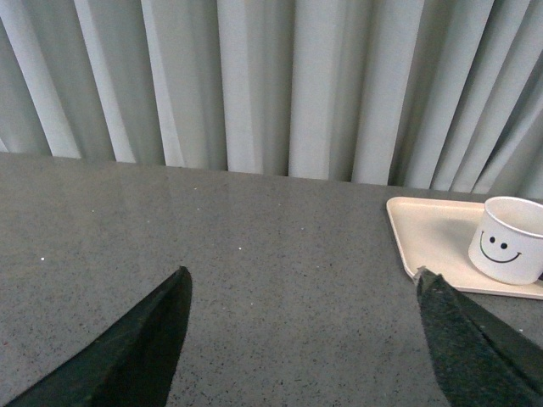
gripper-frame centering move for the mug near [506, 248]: Right: 28.1 cm / down: 17.9 cm.
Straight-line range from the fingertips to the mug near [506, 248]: 42.0 cm.
